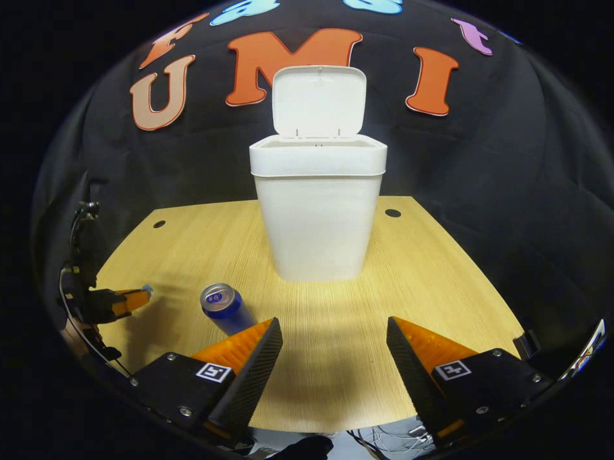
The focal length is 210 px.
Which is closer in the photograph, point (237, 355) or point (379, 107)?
point (237, 355)

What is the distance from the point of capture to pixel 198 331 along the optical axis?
28.0 cm

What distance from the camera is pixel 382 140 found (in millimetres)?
528

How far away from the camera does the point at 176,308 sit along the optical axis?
31.7cm

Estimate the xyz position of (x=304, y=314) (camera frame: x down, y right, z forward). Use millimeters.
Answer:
(161, -7, 321)

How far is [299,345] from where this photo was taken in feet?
0.877

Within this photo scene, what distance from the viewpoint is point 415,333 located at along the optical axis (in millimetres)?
101

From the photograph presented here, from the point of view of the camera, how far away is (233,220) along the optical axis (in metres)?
0.598

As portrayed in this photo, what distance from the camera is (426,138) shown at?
50.2cm

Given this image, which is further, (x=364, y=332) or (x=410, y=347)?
(x=364, y=332)

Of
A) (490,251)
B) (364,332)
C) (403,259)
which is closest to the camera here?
(364,332)

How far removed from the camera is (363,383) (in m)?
0.200

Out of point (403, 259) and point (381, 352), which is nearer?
point (381, 352)

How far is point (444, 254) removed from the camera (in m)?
0.423

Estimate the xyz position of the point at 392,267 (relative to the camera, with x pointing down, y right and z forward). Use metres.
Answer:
(0.092, 0.183, 0.407)

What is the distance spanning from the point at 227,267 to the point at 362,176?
34.8 cm

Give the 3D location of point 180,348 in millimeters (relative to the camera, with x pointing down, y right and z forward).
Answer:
(223, -226, 243)

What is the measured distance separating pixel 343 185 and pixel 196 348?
37.2 cm

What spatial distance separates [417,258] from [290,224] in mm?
315

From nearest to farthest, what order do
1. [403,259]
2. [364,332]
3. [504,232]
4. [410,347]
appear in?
[410,347] → [364,332] → [403,259] → [504,232]

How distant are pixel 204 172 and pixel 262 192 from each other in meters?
0.440

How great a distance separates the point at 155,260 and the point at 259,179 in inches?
16.49

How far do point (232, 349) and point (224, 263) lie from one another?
369 mm
